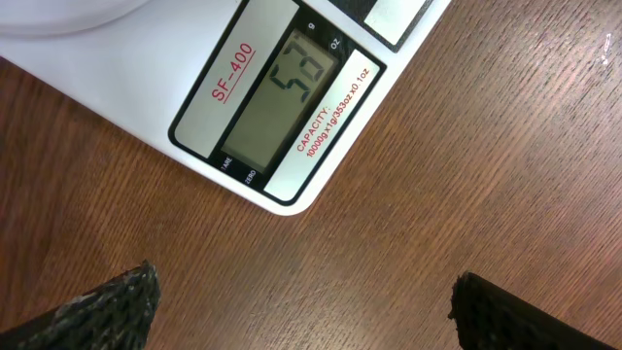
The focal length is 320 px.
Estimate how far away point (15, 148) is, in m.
0.137
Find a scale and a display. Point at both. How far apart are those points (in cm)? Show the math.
Scale: pixel (245, 83), depth: about 11.5 cm
Display: pixel (296, 77), depth: about 11.7 cm
Gap across the image: about 1.9 cm
Depth gap = 11.7 - 11.5 = 0.2 cm
Total distance = sqrt(gap across the image^2 + depth gap^2) = sqrt(1.9^2 + 0.2^2) = 1.9 cm
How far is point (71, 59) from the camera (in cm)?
10.8
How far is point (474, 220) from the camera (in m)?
0.152
